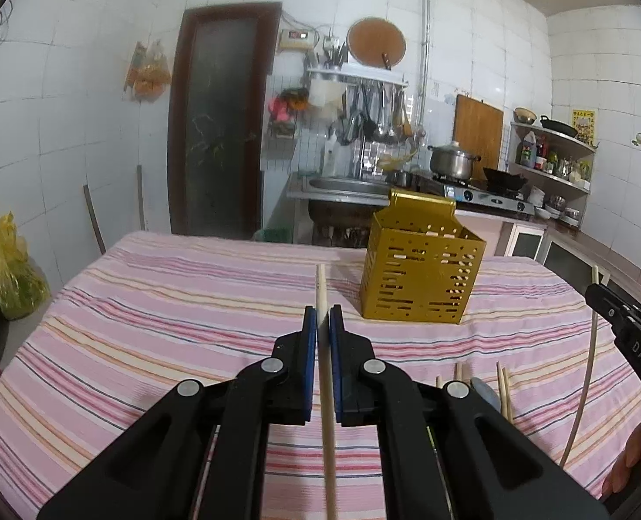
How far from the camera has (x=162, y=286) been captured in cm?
35.6

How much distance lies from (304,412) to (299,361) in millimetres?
20

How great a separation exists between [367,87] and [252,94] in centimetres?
67.6

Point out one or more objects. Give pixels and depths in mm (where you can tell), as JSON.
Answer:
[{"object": "perforated yellow metal utensil basket", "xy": [423, 275], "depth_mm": 329}, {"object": "pale wooden chopstick", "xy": [327, 388]}, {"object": "pink striped tablecloth", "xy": [147, 301], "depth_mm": 317}]

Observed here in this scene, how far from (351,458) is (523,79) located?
248.8 centimetres

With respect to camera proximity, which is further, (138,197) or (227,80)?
(138,197)

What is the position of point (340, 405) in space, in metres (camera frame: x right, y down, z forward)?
(0.005, 0.040, 0.066)

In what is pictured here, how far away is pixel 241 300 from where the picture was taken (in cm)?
35.9

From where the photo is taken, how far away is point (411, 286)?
336mm

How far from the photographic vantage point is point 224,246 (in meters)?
0.505

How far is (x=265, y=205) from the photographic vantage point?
1.636 meters

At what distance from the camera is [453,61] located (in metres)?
1.264

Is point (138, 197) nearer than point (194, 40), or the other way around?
point (194, 40)

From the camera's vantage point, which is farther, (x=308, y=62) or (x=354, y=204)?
(x=308, y=62)

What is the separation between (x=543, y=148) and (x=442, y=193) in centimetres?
118.6

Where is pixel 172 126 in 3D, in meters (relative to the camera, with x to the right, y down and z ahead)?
(-0.945, -0.837, 1.363)

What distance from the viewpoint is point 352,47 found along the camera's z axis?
1.215m

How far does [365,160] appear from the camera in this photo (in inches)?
58.35
